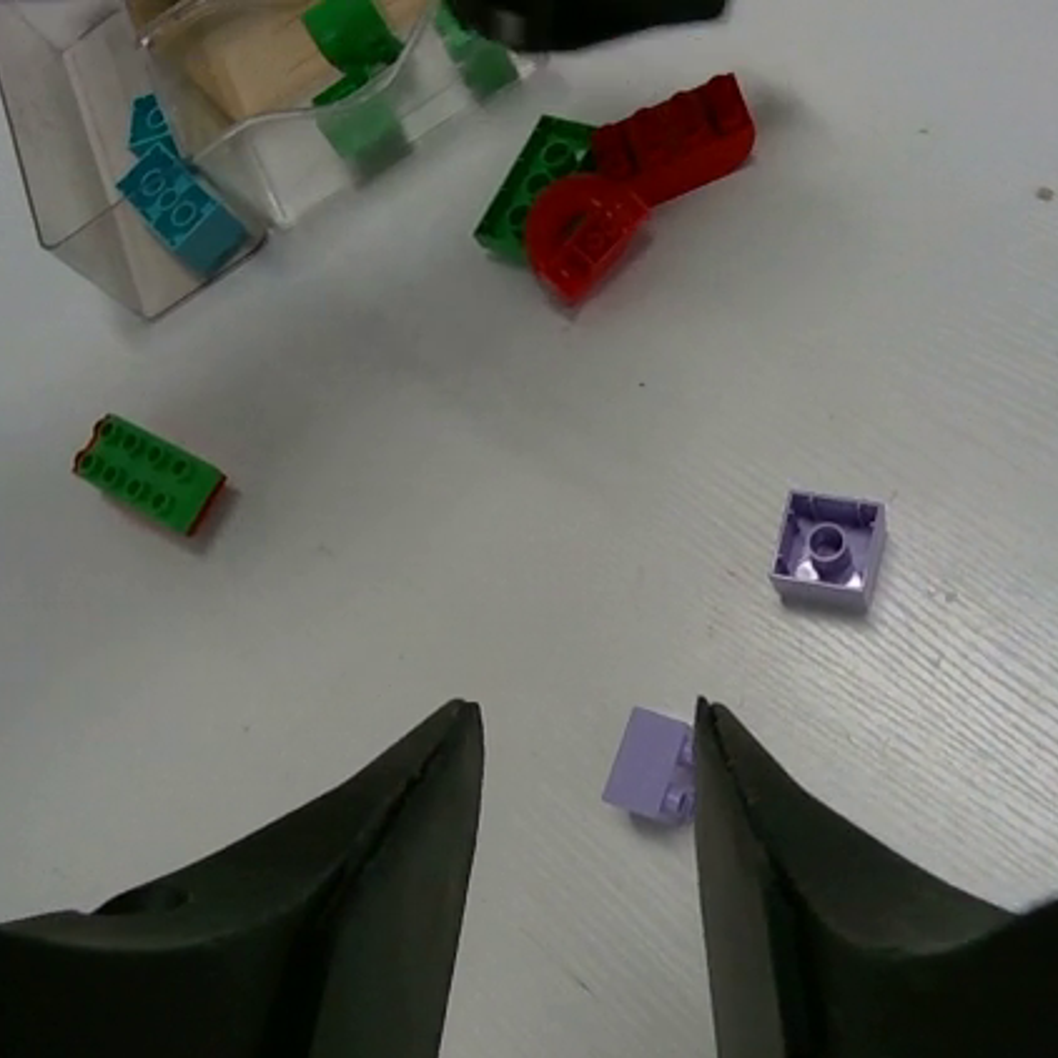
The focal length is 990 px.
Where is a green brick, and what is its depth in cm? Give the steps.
Pixel: (156, 477)
Endpoints: (129, 507), (165, 441)
Apparent size = √((165 − 129)² + (507 − 441)²) = 75 px
Physical size ≈ 3.1 cm
Distance = focal length × physical size ÷ apparent size = 990 × 3.1 ÷ 75 = 40.9 cm
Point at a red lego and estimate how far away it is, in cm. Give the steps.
Pixel: (680, 144)
Endpoints: (607, 177), (748, 113)
Apparent size = √((748 − 607)² + (177 − 113)²) = 155 px
Physical size ≈ 6.0 cm
Distance = focal length × physical size ÷ apparent size = 990 × 6.0 ÷ 155 = 38.3 cm
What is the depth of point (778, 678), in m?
0.337
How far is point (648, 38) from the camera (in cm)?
43.4
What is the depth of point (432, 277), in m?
0.432
